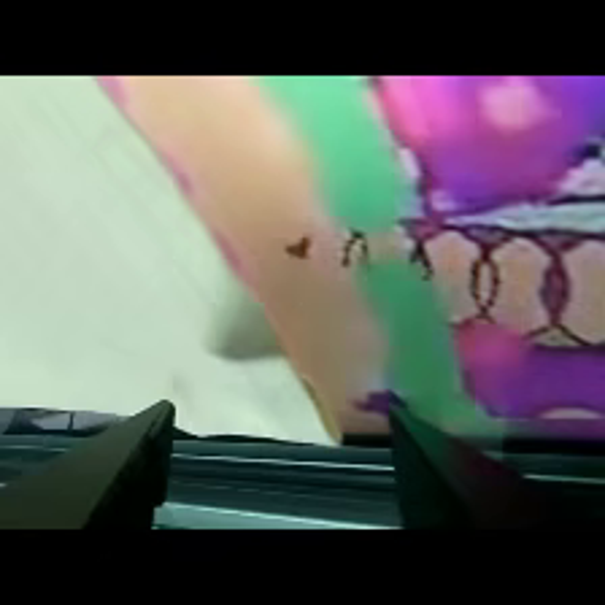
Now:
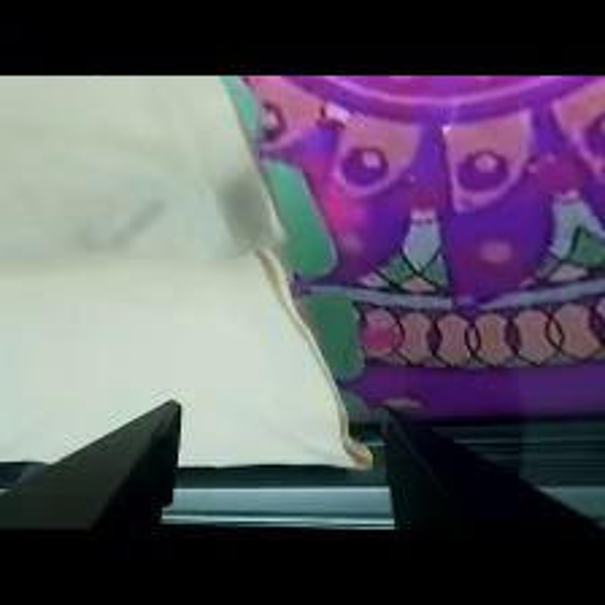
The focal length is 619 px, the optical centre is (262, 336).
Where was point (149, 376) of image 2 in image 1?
[126, 351]
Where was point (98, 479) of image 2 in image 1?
on the gripper
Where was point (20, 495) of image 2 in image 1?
on the gripper
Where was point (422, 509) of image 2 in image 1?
on the gripper
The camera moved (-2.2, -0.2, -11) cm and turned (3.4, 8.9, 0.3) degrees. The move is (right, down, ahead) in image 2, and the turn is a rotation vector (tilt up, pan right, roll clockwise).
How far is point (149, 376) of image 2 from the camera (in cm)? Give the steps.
Same point in image 1: (126, 351)
Lens distortion: small
Without the rotation = (126, 351) rotated by (-3.4, -8.9, -0.3) degrees = (20, 391)
Parallax in x = 20 - 149 = -129 px
Pixels from centre = 20 - 262 = -242 px
Depth = (focal length * move right - pixels from centre * move ahead) / parallax = (619 * (-2.2) - (-242) * (-11)) / (-129) = (-1361.8 - 2662) / (-129) = -4023.8 / (-129) = 31.2 cm
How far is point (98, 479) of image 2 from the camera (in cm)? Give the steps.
Same point in image 1: it moves with the camera, so can't triangulate
Depth ≈ 11.5 cm
